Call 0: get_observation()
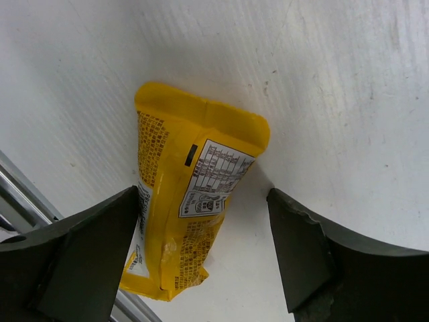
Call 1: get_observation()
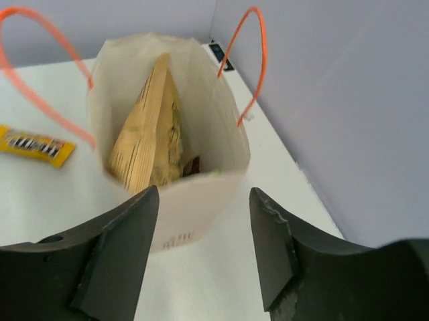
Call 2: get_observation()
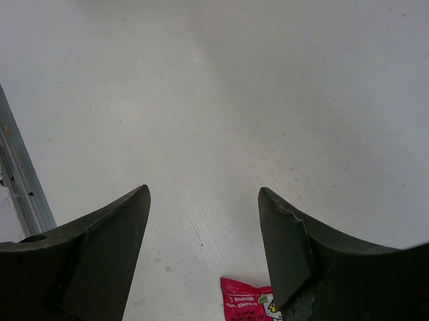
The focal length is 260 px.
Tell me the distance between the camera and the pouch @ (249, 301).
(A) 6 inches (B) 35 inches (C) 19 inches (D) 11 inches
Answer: (D) 11 inches
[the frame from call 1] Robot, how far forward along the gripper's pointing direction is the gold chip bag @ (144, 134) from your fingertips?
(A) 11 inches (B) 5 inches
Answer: (B) 5 inches
